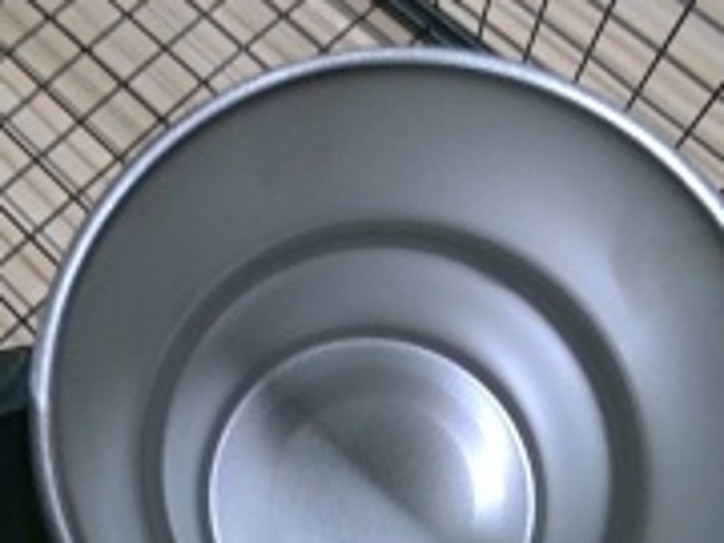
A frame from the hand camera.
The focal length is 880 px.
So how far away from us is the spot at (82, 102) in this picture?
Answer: 20.5 cm
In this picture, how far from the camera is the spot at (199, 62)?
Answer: 21.1 cm
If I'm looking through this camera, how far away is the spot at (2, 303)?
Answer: 18.5 cm
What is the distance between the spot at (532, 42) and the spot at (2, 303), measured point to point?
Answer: 13.5 cm
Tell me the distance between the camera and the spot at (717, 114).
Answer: 21.0 cm
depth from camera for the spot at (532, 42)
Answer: 21.2 cm
